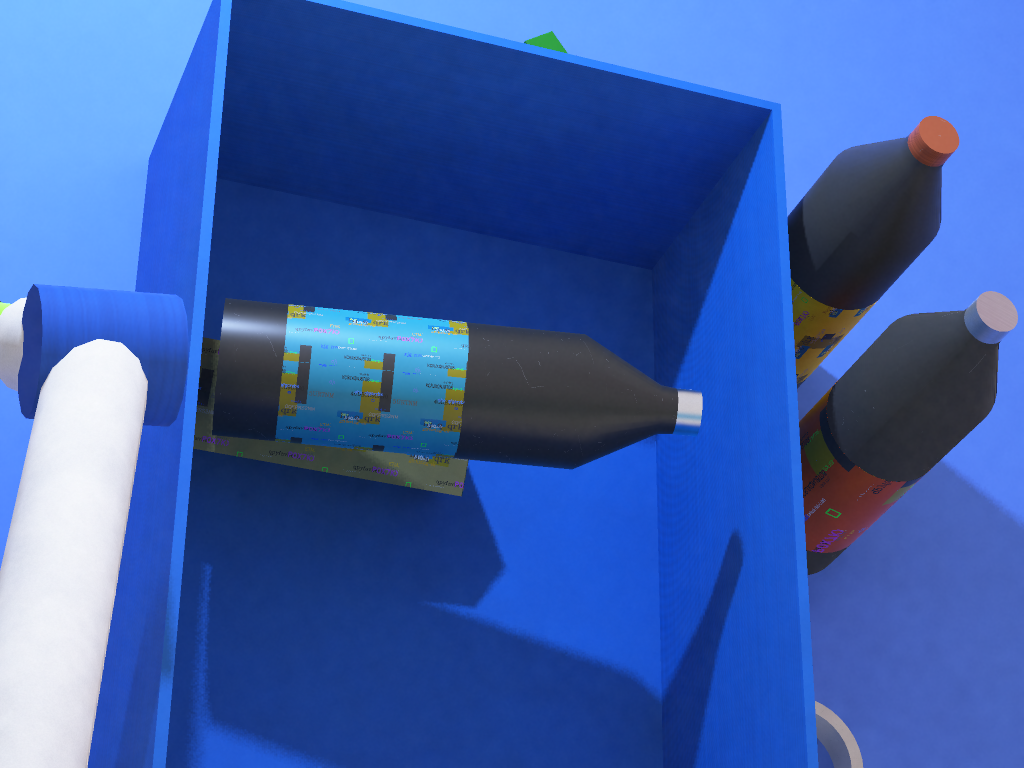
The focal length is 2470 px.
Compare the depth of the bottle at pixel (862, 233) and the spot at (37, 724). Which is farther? the bottle at pixel (862, 233)
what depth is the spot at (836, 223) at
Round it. 168cm
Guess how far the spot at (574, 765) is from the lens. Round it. 167cm
